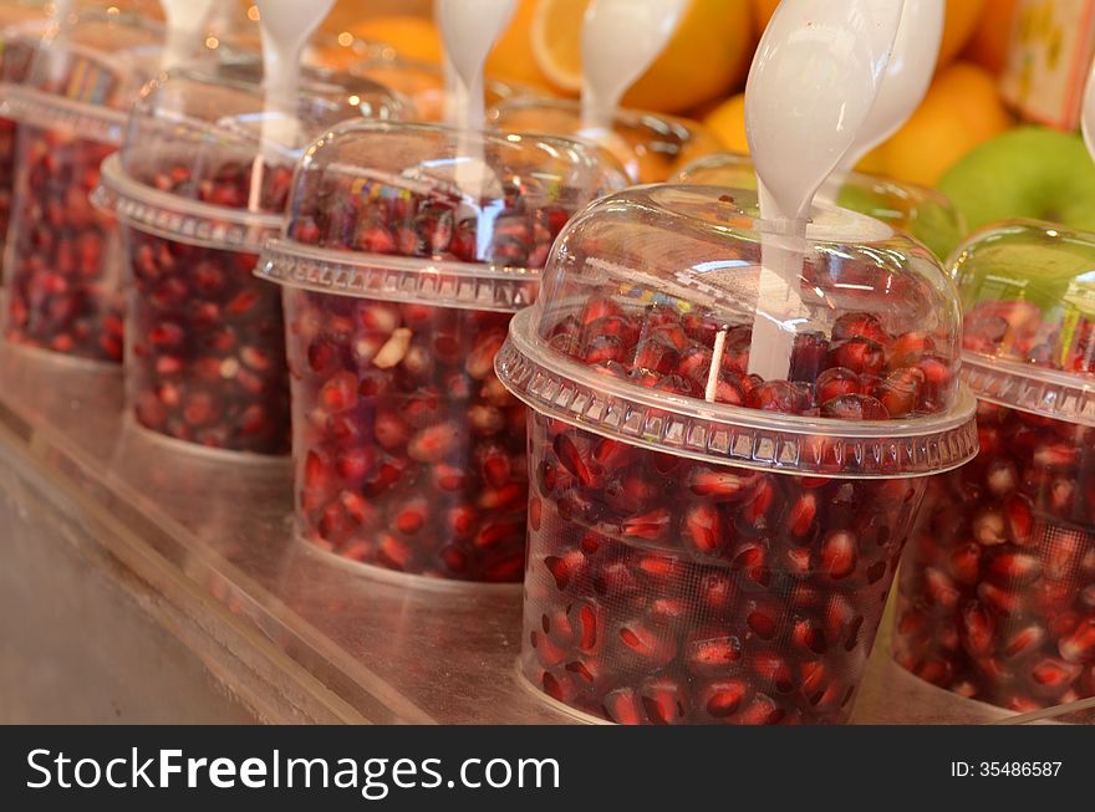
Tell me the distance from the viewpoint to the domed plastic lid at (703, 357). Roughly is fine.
51 cm
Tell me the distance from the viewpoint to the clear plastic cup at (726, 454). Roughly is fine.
50 cm
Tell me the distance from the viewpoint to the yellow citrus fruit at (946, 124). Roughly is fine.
82 cm
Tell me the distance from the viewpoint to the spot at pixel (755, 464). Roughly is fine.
50 cm
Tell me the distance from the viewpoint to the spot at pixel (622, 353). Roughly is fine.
52 cm
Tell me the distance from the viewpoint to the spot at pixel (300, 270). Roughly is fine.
62 cm
